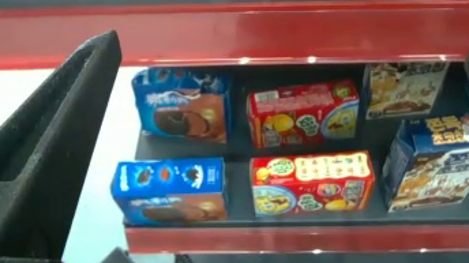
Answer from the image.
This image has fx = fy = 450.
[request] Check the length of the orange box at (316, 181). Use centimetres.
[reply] 14 cm
